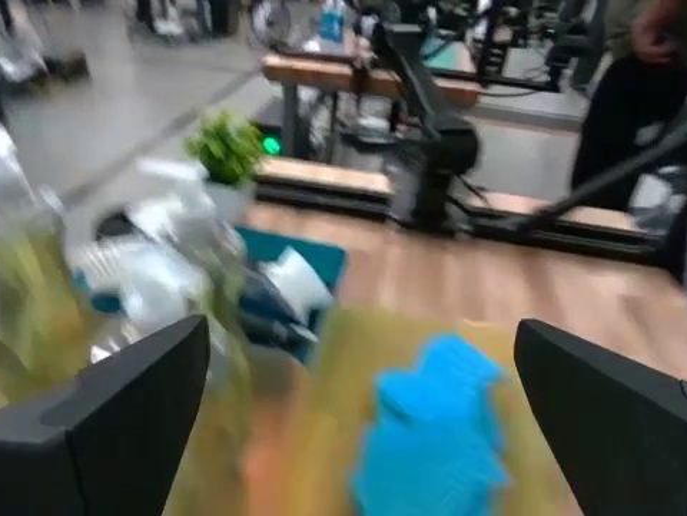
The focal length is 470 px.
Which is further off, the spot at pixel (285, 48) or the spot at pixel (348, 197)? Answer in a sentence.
When the spot at pixel (285, 48) and the spot at pixel (348, 197) are compared by camera distance, the farther is the spot at pixel (285, 48).
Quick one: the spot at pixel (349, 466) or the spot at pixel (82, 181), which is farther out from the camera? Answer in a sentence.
Comparing how far the spot at pixel (82, 181) and the spot at pixel (349, 466) are from the camera, the farther is the spot at pixel (82, 181).
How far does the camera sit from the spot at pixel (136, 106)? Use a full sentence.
The camera's distance to the spot at pixel (136, 106) comes out to 3639 millimetres.
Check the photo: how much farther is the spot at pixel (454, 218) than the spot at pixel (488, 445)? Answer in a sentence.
Subtracting the depth of the spot at pixel (488, 445) from that of the spot at pixel (454, 218) gives 378 millimetres.
